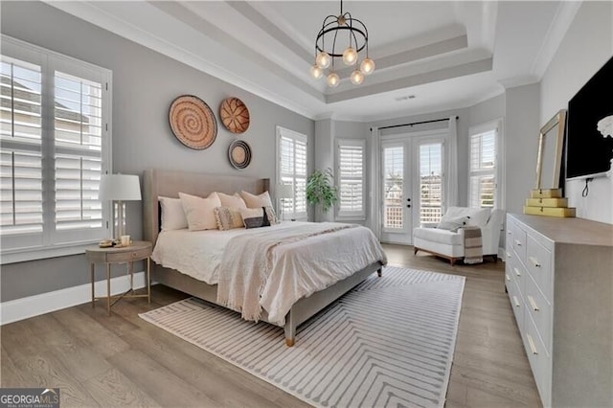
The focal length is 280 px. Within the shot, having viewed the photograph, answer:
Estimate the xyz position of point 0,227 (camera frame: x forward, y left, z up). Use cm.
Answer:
(229, 253, -19)

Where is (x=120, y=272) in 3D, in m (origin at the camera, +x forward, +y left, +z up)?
(3.12, 2.10, -0.77)

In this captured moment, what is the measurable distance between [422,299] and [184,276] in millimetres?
2553

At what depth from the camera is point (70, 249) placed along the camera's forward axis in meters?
2.71

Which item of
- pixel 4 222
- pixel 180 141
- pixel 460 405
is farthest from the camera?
pixel 180 141

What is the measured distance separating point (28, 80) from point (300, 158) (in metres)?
4.27

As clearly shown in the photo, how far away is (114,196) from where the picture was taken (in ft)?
8.61

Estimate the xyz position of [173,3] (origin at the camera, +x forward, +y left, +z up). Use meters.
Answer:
(2.89, 1.38, 2.09)

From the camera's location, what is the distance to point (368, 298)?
304cm

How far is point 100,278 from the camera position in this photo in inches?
117

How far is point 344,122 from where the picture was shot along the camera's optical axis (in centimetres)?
650

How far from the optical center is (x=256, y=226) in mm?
3465

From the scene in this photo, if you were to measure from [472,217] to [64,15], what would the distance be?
5866 mm

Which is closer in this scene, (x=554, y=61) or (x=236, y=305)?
(x=236, y=305)

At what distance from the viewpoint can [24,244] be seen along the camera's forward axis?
241cm

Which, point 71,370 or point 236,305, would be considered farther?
point 236,305

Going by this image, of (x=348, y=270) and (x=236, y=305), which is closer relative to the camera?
(x=236, y=305)

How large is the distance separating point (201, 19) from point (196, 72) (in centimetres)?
79

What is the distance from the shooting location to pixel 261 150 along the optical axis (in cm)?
500

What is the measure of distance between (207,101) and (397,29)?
9.32 feet

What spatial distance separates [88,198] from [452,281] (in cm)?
431

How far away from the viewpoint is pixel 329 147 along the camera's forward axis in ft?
20.5

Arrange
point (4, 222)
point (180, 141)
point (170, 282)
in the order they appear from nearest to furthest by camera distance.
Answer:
1. point (4, 222)
2. point (170, 282)
3. point (180, 141)
